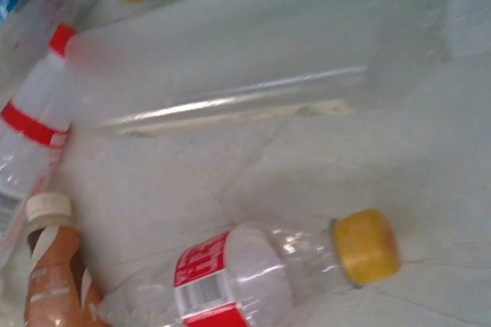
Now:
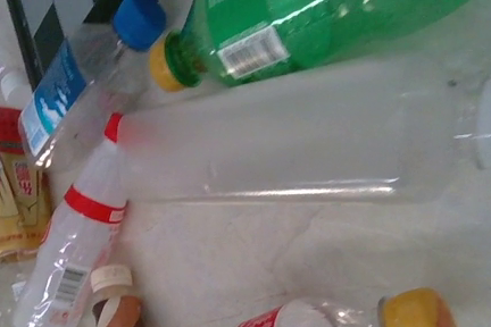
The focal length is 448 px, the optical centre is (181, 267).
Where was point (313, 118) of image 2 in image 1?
[281, 27]
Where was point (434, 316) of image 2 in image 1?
[383, 234]
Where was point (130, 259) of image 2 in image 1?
[69, 190]
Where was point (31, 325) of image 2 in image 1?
out of view
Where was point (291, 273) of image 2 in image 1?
[240, 203]
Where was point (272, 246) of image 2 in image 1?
[222, 176]
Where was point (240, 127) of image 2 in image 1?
[204, 35]
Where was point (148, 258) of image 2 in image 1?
[90, 188]
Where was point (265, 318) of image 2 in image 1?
[215, 239]
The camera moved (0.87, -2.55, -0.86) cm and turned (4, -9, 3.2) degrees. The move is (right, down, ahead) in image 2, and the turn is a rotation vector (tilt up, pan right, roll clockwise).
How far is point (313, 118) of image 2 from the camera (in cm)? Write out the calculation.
Same point in image 1: (281, 27)
Lens distortion: small
Without the rotation = (281, 27) rotated by (-4, 9, -3.2) degrees = (340, 49)
Parallax in y = 49 − 118 = -69 px
Pixels from centre = 49 − 267 = -218 px
Depth = (focal length × move down − pixels from centre × move ahead) / parallax = (448 × (-2.55) − (-218) × (-0.86)) / (-69) = (-1142.4 − 187.48) / (-69) = -1329.88 / (-69) = 19.3 cm
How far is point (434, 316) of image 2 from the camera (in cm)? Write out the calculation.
Same point in image 1: (383, 234)
Lens distortion: small
Without the rotation = (383, 234) rotated by (-4, 9, -3.2) degrees = (472, 250)
Parallax in y = 250 − 316 = -66 px
Pixels from centre = 250 − 267 = -17 px
Depth = (focal length × move down − pixels from centre × move ahead) / parallax = (448 × (-2.55) − (-17) × (-0.86)) / (-66) = (-1142.4 − 14.62) / (-66) = -1157.02 / (-66) = 17.5 cm
